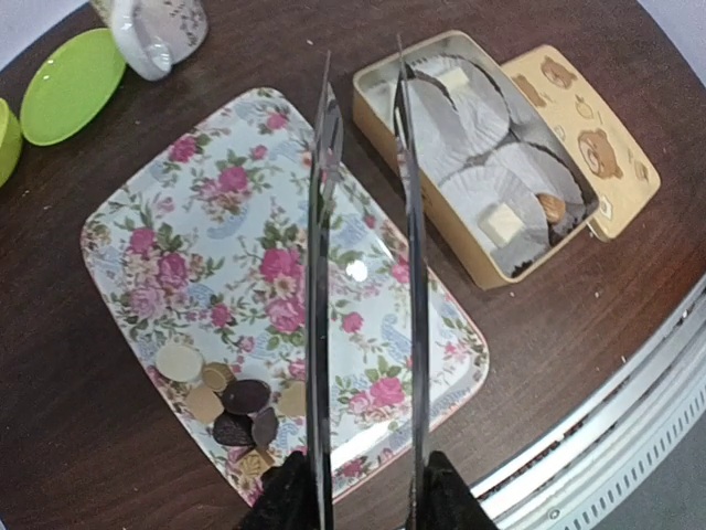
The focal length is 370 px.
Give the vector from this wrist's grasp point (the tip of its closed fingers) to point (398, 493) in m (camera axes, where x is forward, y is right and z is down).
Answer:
(0.165, 0.028, 0.118)

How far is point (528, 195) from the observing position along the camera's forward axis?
26.4cm

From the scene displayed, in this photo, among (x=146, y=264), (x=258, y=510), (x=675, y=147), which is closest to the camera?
(x=258, y=510)

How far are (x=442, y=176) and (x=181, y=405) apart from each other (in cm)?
27.0

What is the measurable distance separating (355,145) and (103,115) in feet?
0.86

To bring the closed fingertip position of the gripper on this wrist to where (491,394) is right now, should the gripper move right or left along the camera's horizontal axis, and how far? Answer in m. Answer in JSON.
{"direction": "right", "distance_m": 0.101}

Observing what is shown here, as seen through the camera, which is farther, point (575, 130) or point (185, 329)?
point (575, 130)

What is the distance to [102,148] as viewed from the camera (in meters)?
0.28

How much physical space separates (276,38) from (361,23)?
0.280 ft

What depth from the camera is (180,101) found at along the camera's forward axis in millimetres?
294

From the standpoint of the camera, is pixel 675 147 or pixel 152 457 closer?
pixel 152 457

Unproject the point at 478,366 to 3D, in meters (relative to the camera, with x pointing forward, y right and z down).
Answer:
(0.259, 0.085, 0.066)

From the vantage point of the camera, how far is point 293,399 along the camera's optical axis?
24.2 centimetres

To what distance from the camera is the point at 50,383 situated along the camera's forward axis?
0.831 feet

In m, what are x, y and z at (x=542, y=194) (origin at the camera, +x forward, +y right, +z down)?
(0.267, 0.142, -0.064)

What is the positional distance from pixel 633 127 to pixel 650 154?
0.113 ft

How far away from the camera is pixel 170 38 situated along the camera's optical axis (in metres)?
0.26

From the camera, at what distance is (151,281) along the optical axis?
26.5 centimetres

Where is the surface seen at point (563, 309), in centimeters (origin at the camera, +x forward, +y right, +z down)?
(28.3, 17.0, 2.9)

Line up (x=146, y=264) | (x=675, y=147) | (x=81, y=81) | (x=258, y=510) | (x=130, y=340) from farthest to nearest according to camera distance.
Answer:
(x=675, y=147), (x=81, y=81), (x=146, y=264), (x=130, y=340), (x=258, y=510)

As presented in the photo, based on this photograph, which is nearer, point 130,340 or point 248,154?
point 130,340

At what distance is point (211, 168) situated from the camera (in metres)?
0.28

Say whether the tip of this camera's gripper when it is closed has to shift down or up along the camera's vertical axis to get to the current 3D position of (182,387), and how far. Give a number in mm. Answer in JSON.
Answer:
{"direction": "down", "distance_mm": 33}

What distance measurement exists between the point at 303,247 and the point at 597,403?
0.29 metres

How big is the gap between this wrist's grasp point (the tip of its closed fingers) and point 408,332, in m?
0.18

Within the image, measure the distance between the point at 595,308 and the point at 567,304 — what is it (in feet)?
0.10

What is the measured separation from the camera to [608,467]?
10.35 inches
